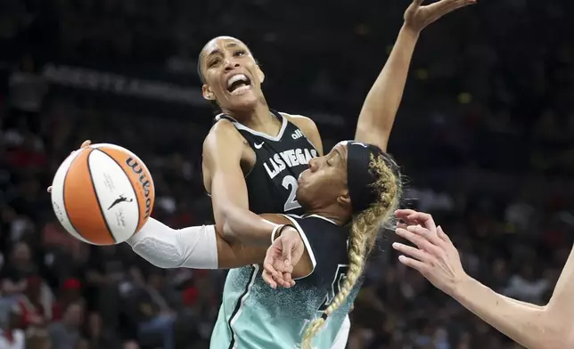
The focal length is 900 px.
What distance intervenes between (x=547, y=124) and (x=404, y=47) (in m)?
7.76

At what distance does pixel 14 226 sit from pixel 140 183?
423 cm

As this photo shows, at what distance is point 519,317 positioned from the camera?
2.46m

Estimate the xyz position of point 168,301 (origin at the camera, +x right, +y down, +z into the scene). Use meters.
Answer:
(-0.97, 1.04, 7.32)

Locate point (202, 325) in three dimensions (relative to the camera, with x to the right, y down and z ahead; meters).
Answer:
(-0.67, 1.19, 7.08)

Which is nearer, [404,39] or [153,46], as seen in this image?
[404,39]

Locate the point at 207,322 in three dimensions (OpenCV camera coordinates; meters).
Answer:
(-0.64, 1.19, 7.16)

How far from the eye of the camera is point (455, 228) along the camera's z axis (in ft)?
32.9

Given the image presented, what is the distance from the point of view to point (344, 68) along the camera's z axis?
10938mm

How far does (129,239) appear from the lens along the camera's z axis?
353cm

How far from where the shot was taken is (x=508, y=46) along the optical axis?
39.3 ft

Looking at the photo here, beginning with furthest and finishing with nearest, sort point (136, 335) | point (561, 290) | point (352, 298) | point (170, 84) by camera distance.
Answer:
point (170, 84) → point (136, 335) → point (352, 298) → point (561, 290)

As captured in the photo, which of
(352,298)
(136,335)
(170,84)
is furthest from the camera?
(170,84)

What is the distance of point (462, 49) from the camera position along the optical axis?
11789 millimetres

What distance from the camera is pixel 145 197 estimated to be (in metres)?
3.40

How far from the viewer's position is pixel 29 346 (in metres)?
6.05

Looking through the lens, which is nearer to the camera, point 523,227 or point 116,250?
point 116,250

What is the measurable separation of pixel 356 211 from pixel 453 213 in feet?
23.4

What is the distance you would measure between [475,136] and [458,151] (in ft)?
1.18

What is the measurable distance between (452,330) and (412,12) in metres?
4.28

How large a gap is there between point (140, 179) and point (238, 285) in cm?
59

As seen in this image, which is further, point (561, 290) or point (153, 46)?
point (153, 46)

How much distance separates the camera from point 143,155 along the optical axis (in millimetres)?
8930
